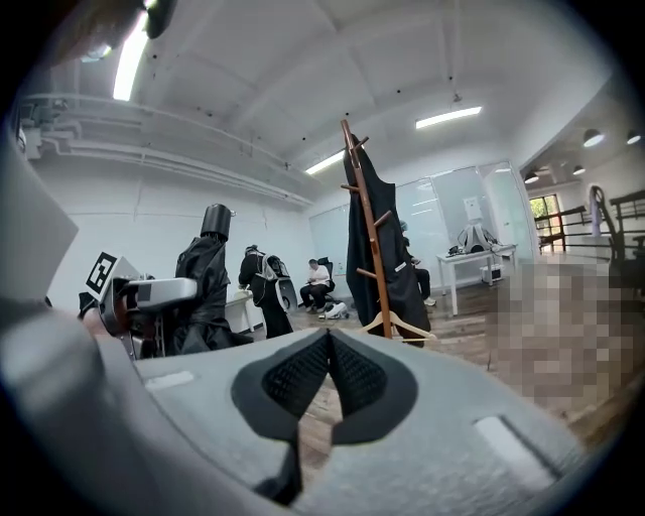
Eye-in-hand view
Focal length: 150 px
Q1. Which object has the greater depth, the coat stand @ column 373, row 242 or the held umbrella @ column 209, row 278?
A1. The coat stand.

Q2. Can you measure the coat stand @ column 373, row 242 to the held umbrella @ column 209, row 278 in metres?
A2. 0.54 metres.

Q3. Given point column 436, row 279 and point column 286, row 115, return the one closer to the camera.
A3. Point column 286, row 115.

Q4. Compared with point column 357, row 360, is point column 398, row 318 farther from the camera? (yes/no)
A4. Yes.

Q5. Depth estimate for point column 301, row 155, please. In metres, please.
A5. 3.27 metres.

